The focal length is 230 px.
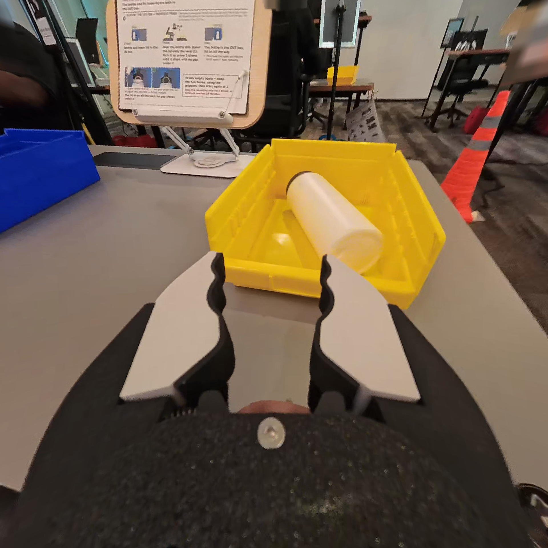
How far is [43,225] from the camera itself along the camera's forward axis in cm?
41.4

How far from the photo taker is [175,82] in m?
0.466

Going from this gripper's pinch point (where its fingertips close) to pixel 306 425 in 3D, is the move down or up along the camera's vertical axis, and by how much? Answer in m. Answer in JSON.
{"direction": "down", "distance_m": 0.044}

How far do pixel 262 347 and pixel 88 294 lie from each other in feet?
0.769

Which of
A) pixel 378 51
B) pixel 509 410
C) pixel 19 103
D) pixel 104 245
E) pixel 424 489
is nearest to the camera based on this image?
pixel 424 489

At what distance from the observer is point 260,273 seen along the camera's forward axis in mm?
240

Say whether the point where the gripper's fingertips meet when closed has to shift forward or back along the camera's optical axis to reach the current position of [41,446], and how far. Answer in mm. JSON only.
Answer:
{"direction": "back", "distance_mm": 93}

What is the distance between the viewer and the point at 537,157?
2.464 meters

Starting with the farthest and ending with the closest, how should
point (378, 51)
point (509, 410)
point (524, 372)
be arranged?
point (378, 51)
point (524, 372)
point (509, 410)

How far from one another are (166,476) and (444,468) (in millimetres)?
56

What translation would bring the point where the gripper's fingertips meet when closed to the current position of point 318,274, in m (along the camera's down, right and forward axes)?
(0.011, 0.045, 0.087)

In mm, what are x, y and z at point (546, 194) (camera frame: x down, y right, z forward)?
(-645, 2212, 1867)

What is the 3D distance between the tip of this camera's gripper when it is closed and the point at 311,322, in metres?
0.133

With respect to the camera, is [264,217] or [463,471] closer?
[463,471]

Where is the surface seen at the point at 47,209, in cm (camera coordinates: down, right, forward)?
(-12.8, -45.0, 45.8)

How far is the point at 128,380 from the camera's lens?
0.063 m

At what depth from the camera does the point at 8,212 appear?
0.400 meters

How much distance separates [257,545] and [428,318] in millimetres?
275

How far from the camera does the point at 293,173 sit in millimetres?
436

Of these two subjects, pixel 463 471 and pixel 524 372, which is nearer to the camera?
pixel 463 471

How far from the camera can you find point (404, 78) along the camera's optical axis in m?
4.518

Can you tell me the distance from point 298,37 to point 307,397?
188.2 centimetres

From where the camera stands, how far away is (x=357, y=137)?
83.80 inches

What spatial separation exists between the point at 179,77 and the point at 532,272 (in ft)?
5.865

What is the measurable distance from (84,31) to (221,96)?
3681mm

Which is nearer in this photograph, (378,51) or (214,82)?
(214,82)

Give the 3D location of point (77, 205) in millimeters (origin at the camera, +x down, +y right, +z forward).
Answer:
(-139, -399, 467)
